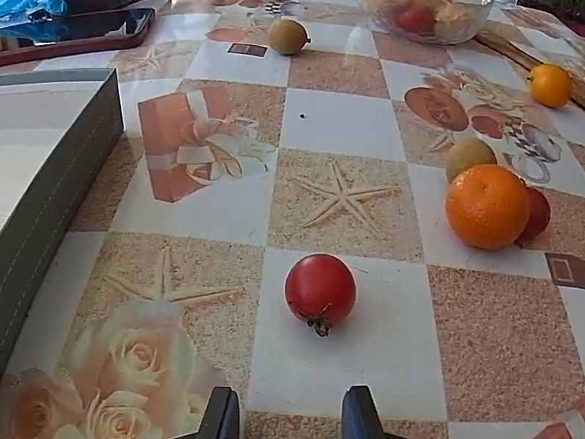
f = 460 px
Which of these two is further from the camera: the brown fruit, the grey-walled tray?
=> the brown fruit
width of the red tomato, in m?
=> approximately 0.023 metres
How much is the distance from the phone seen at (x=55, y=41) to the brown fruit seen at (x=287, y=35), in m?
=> approximately 0.184 metres
